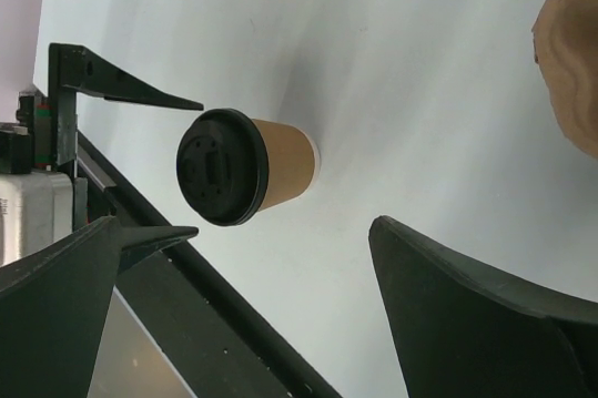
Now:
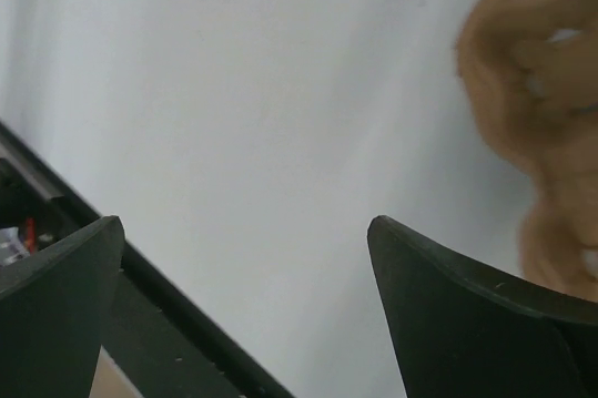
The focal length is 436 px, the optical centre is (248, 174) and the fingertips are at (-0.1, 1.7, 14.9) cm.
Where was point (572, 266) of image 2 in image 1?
out of view
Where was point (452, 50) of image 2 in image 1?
[528, 33]
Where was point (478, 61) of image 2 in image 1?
[561, 44]
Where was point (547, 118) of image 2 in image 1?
out of view
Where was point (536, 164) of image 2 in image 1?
out of view
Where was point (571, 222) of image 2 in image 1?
out of view
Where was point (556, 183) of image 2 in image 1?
out of view
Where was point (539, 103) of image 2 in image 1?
out of view
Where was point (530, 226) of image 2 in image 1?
out of view
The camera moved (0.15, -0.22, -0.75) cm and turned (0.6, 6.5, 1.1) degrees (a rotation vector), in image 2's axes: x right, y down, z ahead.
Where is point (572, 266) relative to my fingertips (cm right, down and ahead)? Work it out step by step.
In image 1: out of view, so can't triangulate
Depth by eye: about 23.3 cm
Right of the camera: about 17.6 cm
Down from the camera: about 5.0 cm
Offset = (right, down, depth) - fingertips = (17.6, 5.0, 23.3) - (-0.1, 1.7, 14.9) = (17.7, 3.3, 8.4) cm
Between the fingers? no
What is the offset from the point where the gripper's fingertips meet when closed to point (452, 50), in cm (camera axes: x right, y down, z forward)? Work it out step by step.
In image 1: (528, 33)
Lens distortion: small
Corrected for the turn = (528, 33) rotated by (-0.6, -6.5, -1.1) degrees = (459, 42)
Disparity in y = 42 - 50 = -8 px, too small to triangulate
Depth by eye: about 28.5 cm
Right of the camera: about 13.5 cm
Down from the camera: about -8.2 cm
Offset = (right, down, depth) - fingertips = (13.5, -8.2, 28.5) - (-0.1, 1.7, 14.9) = (13.6, -9.9, 13.6) cm
Between the fingers? no
